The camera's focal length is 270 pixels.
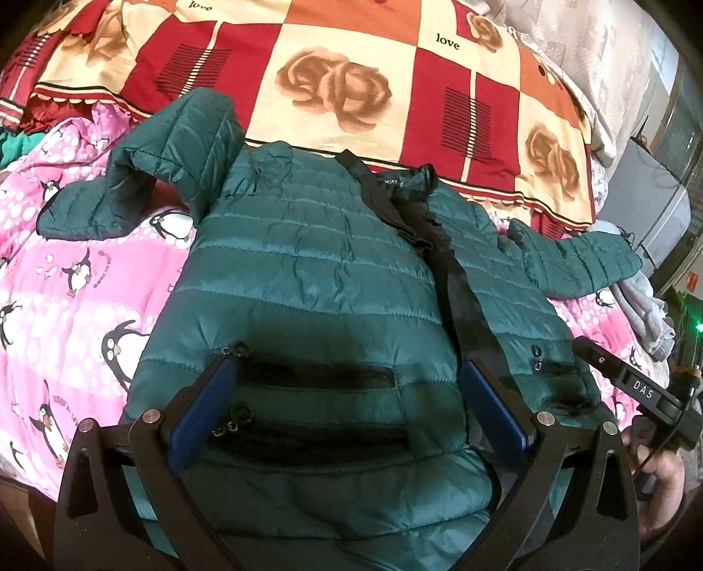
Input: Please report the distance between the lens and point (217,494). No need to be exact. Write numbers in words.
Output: Eighty-four millimetres
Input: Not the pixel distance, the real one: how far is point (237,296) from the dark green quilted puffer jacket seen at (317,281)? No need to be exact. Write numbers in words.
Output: Fifty-eight millimetres
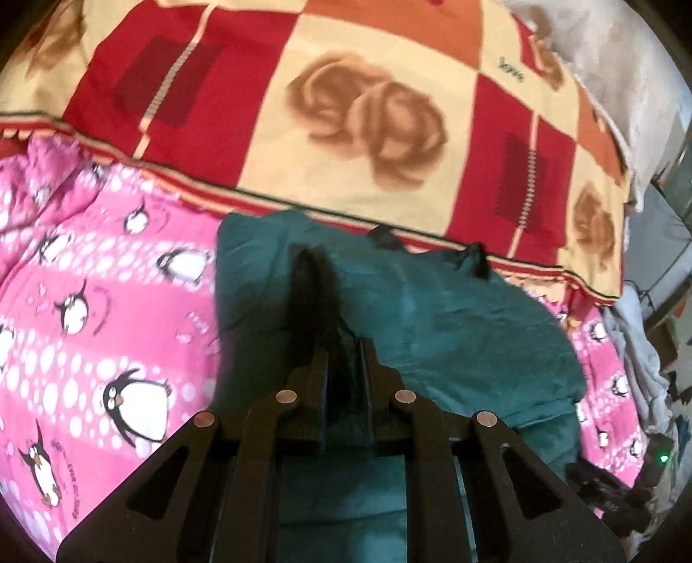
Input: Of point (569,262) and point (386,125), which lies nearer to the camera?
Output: Point (386,125)
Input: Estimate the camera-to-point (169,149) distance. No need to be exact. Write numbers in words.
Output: Two hundred twenty-nine millimetres
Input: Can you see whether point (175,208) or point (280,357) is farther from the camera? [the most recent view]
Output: Point (175,208)
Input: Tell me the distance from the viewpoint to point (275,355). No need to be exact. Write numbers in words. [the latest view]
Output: One hundred thirty-four millimetres
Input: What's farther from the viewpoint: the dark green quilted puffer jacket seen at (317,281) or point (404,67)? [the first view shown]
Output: Point (404,67)
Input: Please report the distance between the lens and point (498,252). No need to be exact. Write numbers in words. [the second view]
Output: Three hundred sixty-five millimetres
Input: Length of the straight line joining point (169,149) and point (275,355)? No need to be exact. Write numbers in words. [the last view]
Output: Two hundred sixty-nine millimetres
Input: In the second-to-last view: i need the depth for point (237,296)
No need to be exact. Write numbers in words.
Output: One hundred sixty-four millimetres
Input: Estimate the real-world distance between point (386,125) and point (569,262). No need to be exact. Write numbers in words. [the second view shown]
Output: Four hundred forty-two millimetres
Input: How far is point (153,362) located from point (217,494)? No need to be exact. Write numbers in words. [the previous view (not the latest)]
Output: Seventy-six millimetres
